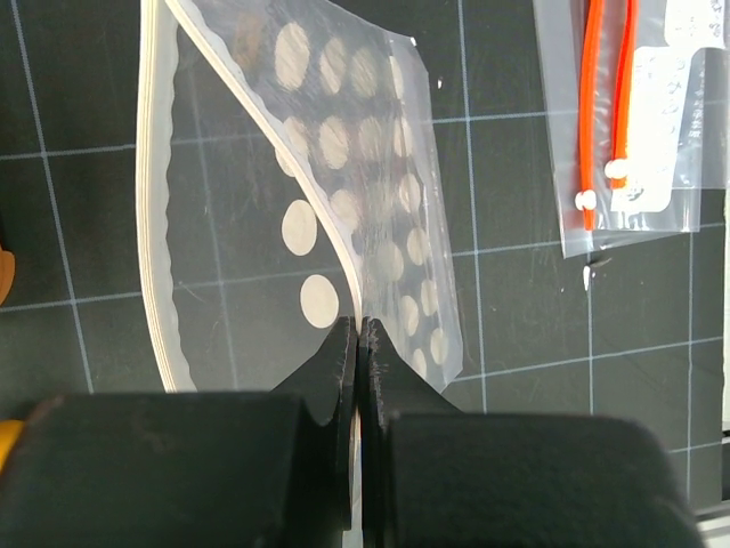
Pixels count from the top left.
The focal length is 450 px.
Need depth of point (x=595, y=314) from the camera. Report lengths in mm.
400 mm
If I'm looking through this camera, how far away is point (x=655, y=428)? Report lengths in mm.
426 mm
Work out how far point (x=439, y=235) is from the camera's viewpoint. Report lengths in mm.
367 mm
